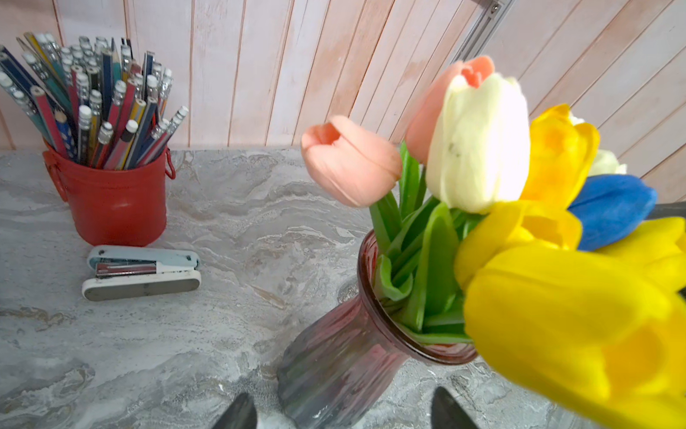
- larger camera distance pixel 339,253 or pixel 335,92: Pixel 335,92.
